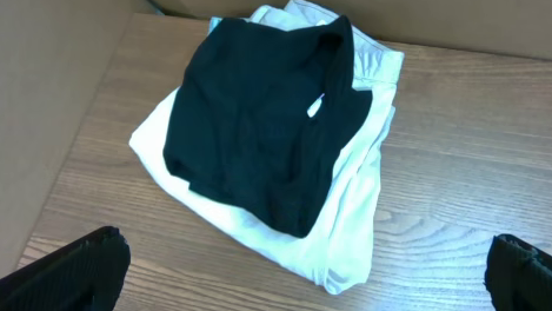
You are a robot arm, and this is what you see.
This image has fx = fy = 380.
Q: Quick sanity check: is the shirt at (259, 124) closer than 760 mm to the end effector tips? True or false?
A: True
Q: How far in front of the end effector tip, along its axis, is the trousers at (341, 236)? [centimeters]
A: 25.8 cm
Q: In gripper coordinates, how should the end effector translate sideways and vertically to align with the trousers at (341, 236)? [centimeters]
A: 3.9 cm right, 24.5 cm down
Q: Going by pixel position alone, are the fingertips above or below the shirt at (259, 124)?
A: Below
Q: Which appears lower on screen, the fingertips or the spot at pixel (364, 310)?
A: The spot at pixel (364, 310)
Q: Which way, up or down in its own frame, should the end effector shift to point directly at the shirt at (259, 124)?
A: Down
